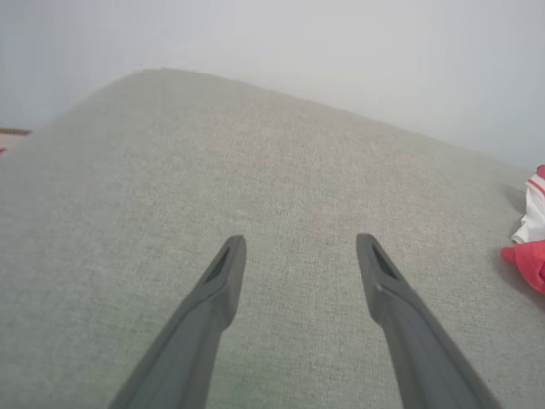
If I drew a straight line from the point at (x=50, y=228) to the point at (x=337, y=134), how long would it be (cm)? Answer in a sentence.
Taking depth into account, the point at (x=50, y=228) and the point at (x=337, y=134) are 30.9 cm apart.
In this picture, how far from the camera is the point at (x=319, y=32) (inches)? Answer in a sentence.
From the lens, the point at (x=319, y=32) is about 21.6 in away.
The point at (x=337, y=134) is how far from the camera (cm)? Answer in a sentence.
The point at (x=337, y=134) appears at a camera distance of 36.7 cm.
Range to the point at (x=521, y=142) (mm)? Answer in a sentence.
The estimated depth of the point at (x=521, y=142) from the camera is 615 mm.
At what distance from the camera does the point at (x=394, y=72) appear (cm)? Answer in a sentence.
The depth of the point at (x=394, y=72) is 56.9 cm.
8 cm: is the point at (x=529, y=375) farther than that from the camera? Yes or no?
yes
